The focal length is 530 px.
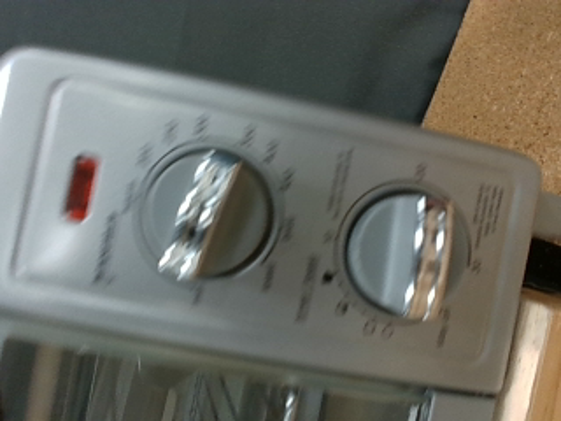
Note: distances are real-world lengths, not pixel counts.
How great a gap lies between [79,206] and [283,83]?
289mm

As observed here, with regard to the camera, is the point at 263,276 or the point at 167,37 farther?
the point at 167,37

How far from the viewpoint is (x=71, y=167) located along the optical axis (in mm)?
158

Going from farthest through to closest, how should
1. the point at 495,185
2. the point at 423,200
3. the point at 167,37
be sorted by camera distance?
the point at 167,37
the point at 495,185
the point at 423,200

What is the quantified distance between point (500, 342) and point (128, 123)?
0.134m

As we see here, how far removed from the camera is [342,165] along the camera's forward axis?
0.162 metres

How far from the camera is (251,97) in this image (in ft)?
0.527

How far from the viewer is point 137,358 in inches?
6.44

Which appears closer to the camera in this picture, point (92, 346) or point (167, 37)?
point (92, 346)

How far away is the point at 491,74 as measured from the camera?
0.347 meters

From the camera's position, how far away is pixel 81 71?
0.161 metres

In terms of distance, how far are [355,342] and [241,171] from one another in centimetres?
6.3

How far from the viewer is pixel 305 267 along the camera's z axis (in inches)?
6.34

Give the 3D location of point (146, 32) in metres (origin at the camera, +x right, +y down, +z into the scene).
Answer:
(-0.108, -0.134, 0.408)

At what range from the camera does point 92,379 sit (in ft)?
0.547

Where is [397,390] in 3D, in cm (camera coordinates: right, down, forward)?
(3.4, 5.7, 17.0)

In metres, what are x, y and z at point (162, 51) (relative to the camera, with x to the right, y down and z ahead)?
(-0.097, -0.121, 0.412)

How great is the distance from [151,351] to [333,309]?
56 mm

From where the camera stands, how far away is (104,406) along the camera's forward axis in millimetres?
169

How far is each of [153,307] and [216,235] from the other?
0.033m

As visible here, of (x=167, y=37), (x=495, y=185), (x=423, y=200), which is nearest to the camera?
(x=423, y=200)

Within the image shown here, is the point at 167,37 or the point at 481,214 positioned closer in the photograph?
the point at 481,214

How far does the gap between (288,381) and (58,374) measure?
0.232 feet
